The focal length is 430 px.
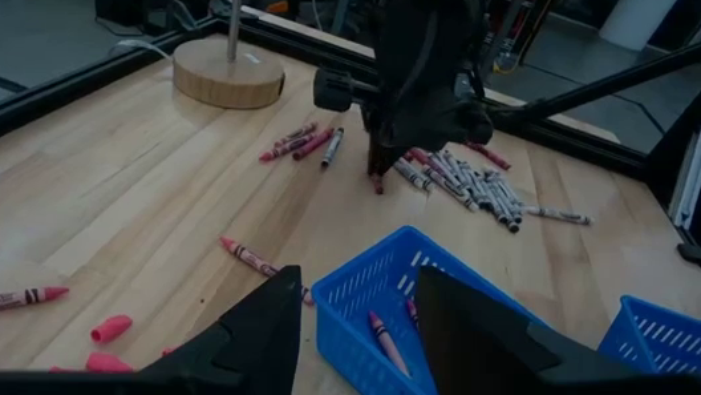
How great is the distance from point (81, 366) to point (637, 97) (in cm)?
451.4

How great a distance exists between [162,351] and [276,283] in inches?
8.18

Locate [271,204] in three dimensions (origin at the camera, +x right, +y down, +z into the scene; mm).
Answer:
(-74, 6, 397)

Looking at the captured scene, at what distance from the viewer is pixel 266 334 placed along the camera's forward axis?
2.66 inches

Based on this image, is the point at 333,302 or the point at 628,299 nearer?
the point at 333,302

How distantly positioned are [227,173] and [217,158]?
2.5cm

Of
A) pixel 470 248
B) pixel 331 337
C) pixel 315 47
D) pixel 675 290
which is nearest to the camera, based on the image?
pixel 331 337

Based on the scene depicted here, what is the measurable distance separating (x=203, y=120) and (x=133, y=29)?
2.737 meters

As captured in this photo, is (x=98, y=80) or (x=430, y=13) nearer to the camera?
(x=430, y=13)

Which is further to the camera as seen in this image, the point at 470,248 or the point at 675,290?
the point at 675,290

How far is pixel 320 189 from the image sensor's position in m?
0.435

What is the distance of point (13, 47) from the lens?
2.178 metres

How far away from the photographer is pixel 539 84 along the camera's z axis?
140.08 inches

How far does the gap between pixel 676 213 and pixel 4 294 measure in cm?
74.1

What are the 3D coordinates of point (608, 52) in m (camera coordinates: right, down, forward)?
(2.856, -1.602, 4.968)

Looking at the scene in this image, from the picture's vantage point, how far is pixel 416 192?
482mm

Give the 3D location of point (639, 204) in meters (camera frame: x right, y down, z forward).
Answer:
(0.401, 0.010, 0.619)

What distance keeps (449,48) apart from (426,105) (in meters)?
0.056

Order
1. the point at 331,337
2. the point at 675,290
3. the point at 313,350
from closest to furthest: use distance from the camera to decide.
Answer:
the point at 331,337 → the point at 313,350 → the point at 675,290

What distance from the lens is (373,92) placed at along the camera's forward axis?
412 mm

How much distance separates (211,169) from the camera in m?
0.413

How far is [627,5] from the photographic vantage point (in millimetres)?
4594

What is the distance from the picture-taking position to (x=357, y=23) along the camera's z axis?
3.173 m
